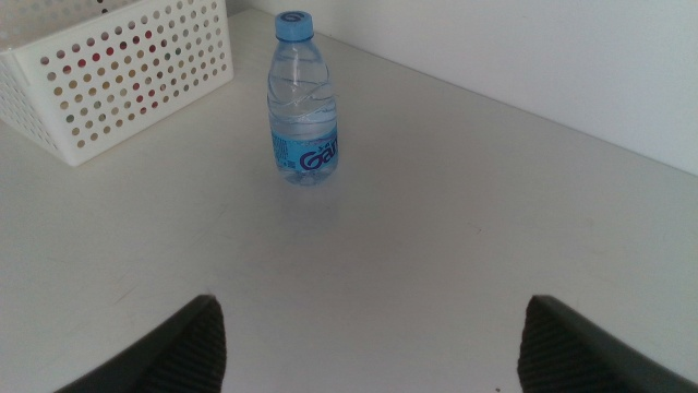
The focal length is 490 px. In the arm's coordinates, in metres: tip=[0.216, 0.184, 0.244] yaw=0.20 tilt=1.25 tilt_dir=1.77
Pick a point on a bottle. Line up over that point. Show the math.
Bottle: pixel (299, 96)
Going straight down, the gripper lands: below the image
Gap right in the image ≈ -0.052 m
Gap up in the image ≈ 0.325 m
Image right, in the arm's axes = (cos(yaw), sin(yaw)) = (cos(0.20), sin(0.20)) = (0.980, 0.199)
Image up, in the arm's axes = (-sin(yaw), cos(yaw)) = (-0.199, 0.980)
Move = gap right · image right + gap up · image up = -0.052 · (0.980, 0.199) + 0.325 · (-0.199, 0.980) = (-0.116, 0.308) m
Goal = tip + move = (0.216, 0.184) + (-0.116, 0.308) = (0.100, 0.492) m
Distance to move = √((-0.116)² + 0.308²) = 0.329 m
Lined up before moving (within 0.02 m)? 0.329 ≥ 0.02, so no
